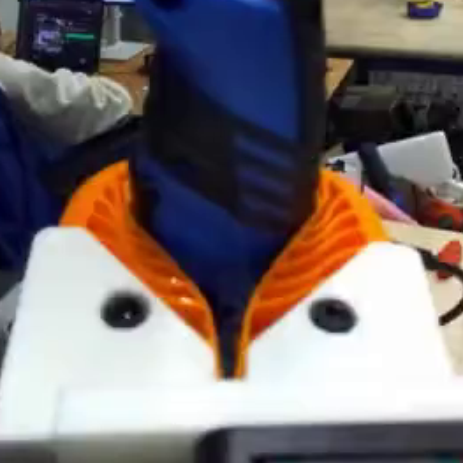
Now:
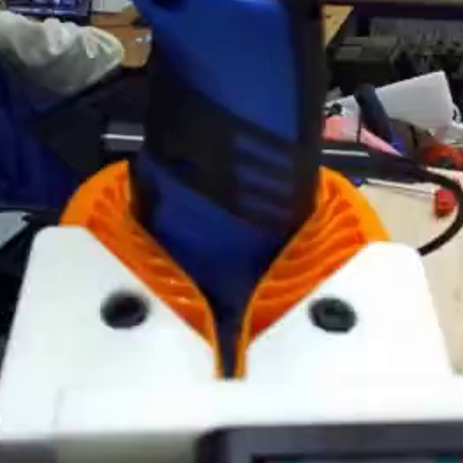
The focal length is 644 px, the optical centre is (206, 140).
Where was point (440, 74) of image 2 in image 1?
[440, 134]
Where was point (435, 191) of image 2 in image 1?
[437, 251]
